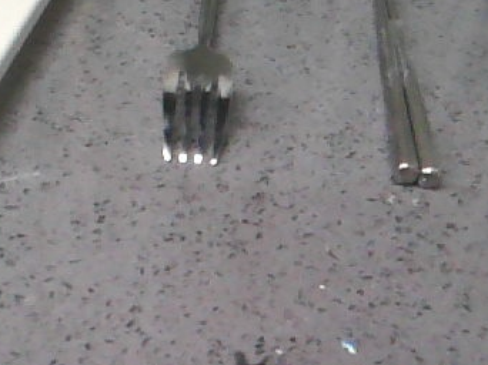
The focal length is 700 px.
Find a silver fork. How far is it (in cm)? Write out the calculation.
Pixel: (199, 72)
Edges: (170, 54), (226, 57)
Size in the image = sqrt((226 - 170)^2 + (57 - 54)^2) = 56 px
Actual size ≈ 1.9 cm
Distance = focal length * actual size / size in the image = 700 * 1.9 / 56 = 23.8 cm
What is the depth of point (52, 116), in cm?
23.1
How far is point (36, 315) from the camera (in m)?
0.166
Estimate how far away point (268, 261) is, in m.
0.188
